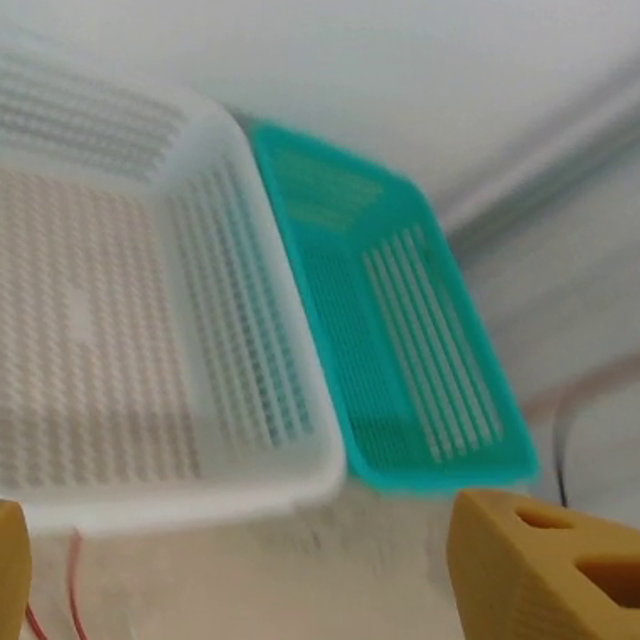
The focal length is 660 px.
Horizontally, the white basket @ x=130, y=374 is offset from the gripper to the left.
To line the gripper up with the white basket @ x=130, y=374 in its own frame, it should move 77 millimeters to the left and 210 millimeters down.
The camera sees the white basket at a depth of 499 millimeters.
